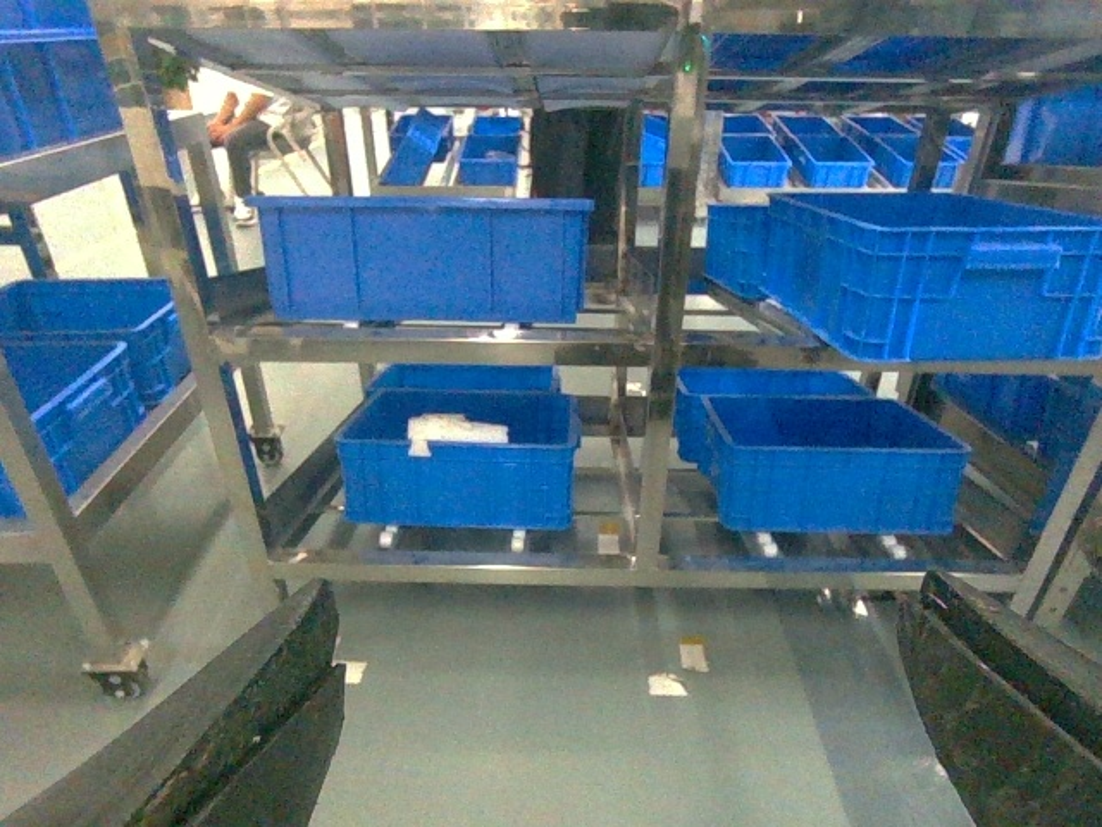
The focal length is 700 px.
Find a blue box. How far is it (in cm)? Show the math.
Location: (350, 259)
Opposite edges: (265, 257), (585, 260)
Size in pixels = √((585 − 265)² + (260 − 257)²) = 320 px
Physical size ≈ 45.2 cm
Distance from the camera = focal length × physical size ÷ size in pixels = 700 × 45.2 ÷ 320 = 98.9 cm
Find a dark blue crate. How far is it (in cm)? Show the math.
Location: (519, 483)
Opposite edges: (339, 457), (572, 461)
Size in pixels = √((572 − 339)² + (461 − 457)²) = 233 px
Physical size ≈ 40.4 cm
Distance from the camera = focal length × physical size ÷ size in pixels = 700 × 40.4 ÷ 233 = 121.4 cm
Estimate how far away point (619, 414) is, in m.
1.793
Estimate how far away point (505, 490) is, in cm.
123.1
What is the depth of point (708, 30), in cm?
78.8
